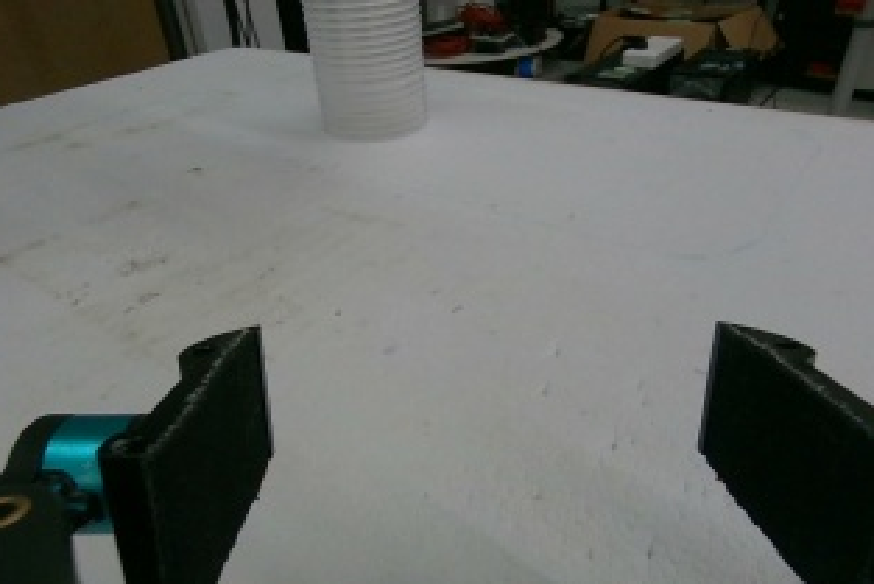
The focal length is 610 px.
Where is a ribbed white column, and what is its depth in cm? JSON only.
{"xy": [369, 71], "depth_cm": 35.4}
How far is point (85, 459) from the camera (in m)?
0.074
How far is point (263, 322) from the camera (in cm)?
22.6
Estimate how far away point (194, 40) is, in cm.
197.3
